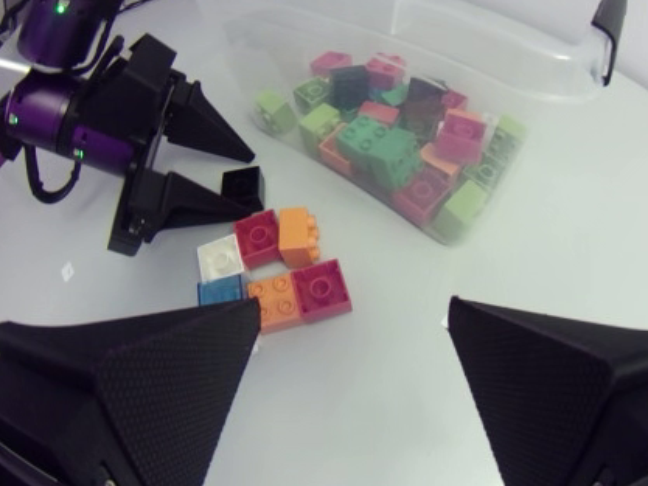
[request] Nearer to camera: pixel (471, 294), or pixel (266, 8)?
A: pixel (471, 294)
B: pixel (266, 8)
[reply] B
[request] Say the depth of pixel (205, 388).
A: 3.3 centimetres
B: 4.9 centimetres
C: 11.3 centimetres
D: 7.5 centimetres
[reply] D
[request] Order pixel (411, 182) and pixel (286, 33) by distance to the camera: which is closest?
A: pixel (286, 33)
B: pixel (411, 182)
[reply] A
